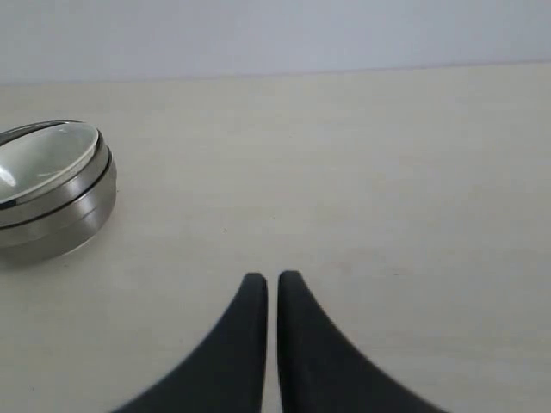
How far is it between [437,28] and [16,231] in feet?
1.86

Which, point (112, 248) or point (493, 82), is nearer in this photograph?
point (112, 248)

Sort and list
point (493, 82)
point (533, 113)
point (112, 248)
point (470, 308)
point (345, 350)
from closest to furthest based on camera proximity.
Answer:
point (345, 350) < point (470, 308) < point (112, 248) < point (533, 113) < point (493, 82)

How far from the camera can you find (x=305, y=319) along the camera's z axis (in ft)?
0.29

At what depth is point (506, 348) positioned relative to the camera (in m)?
0.28

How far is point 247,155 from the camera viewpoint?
0.49m

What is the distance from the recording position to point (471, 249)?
34.6 cm

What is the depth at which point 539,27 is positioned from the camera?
58.5cm

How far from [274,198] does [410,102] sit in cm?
25.5

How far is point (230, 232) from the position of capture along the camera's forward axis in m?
0.39

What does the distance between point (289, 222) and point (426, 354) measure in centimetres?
16.0

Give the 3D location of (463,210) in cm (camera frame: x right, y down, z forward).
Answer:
(17.0, 1.9, 38.3)

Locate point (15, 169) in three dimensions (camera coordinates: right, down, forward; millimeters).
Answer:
(-246, -19, 407)

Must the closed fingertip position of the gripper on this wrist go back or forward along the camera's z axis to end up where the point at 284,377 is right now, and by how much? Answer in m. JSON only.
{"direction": "back", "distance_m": 0.023}

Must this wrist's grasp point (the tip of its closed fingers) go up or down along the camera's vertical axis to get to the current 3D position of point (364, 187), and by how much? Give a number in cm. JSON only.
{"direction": "up", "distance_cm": 3.4}

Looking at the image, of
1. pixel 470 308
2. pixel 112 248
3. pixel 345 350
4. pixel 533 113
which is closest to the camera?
pixel 345 350

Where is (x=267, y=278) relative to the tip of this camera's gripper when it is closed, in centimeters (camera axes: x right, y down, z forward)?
(-0.1, -0.9, -1.0)

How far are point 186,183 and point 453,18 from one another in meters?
0.43

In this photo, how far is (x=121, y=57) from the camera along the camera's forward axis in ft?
2.25

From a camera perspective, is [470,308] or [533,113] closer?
[470,308]

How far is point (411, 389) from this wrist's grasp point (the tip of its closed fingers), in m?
0.19

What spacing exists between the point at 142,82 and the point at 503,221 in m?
0.56

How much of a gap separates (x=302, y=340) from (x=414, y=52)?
2.047 ft

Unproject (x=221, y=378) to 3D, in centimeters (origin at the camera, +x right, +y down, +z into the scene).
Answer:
(-0.8, 3.0, 6.9)

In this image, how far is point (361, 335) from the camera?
29.2 centimetres

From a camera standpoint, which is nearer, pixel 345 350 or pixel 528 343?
pixel 345 350

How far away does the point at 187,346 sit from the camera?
0.30 meters
